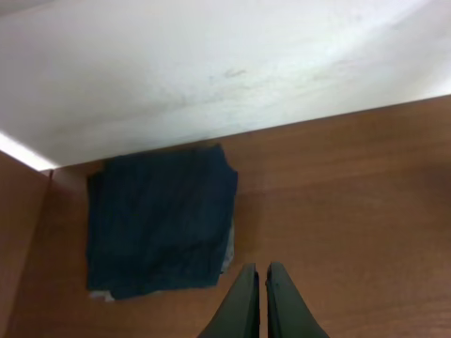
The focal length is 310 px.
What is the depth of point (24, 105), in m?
0.558
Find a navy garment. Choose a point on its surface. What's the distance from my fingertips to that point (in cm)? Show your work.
Where the fingertips would meet: pixel (262, 277), depth ~ 9.5 cm
Navy garment: pixel (163, 192), depth ~ 56.6 cm
Ahead = object depth - fingertip depth = 56.6 - 9.5 = 47.1 cm
Right of the fingertips ~ -18.8 cm
Down from the fingertips ~ 0.9 cm
Straight-line distance = sqrt(ahead**2 + right**2 + down**2) = sqrt(47.1**2 + (-18.8)**2 + 0.9**2) = 50.7 cm
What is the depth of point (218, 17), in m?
0.437
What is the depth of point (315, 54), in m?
0.508
